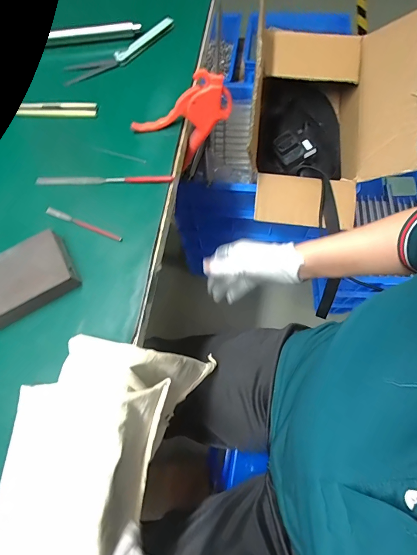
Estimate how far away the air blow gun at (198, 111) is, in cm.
39.3
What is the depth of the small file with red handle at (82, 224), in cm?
36.6
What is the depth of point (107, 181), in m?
0.379
